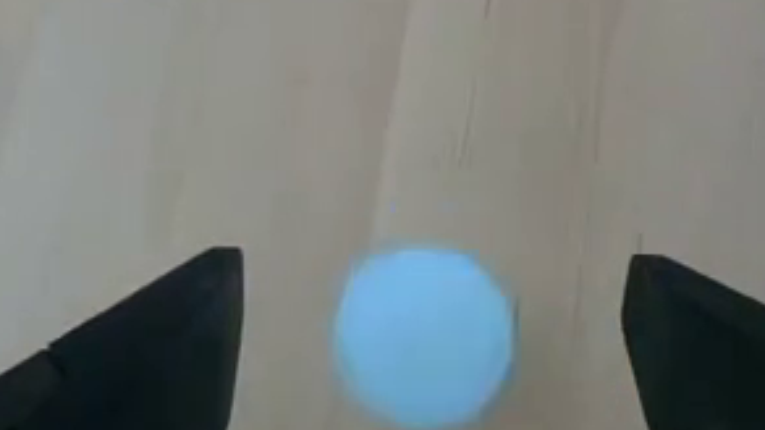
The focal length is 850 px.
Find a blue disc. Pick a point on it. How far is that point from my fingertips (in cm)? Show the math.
Where the fingertips would meet: at (440, 295), depth ≈ 11.0 cm
Blue disc: at (428, 339), depth ≈ 12.1 cm
Ahead = object depth - fingertip depth = 12.1 - 11.0 = 1.1 cm
Right of the fingertips ≈ -0.1 cm
Down from the fingertips ≈ 0.8 cm
Total distance = √(ahead² + right² + down²) = √(1.1² + (-0.1)² + 0.8²) = 1.4 cm
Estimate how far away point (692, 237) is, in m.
0.186
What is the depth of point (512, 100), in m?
0.199
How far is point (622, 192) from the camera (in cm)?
19.0
